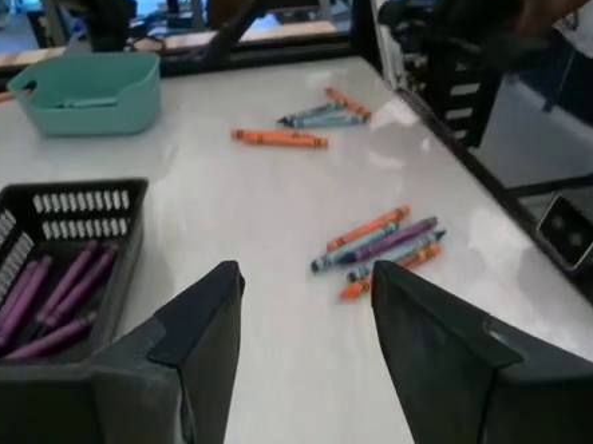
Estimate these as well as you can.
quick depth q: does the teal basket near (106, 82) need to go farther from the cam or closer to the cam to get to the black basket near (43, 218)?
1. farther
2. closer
2. closer
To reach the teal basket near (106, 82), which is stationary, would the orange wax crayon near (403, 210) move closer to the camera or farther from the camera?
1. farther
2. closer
1. farther
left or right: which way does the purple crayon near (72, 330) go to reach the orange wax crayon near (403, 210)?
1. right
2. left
1. right
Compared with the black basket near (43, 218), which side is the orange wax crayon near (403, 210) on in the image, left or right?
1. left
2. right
2. right
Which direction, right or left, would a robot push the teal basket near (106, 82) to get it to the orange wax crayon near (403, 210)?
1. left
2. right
2. right
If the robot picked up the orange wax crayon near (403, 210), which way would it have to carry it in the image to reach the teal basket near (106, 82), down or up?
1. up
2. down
1. up
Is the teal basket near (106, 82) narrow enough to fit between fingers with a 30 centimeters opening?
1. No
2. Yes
2. Yes
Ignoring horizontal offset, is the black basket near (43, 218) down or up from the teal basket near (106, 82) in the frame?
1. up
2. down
2. down
